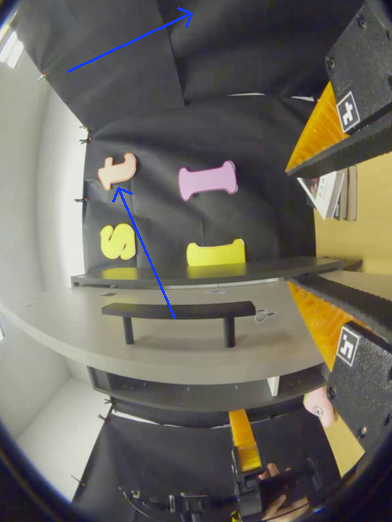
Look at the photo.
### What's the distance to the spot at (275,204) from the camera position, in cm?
86.9 centimetres

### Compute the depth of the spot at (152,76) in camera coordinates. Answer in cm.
67.2 centimetres

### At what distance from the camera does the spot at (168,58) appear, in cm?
62.5 centimetres

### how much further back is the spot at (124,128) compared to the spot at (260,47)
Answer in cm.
36.7 centimetres

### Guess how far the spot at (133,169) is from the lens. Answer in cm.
98.2 centimetres

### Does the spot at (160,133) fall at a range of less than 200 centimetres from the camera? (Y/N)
Y

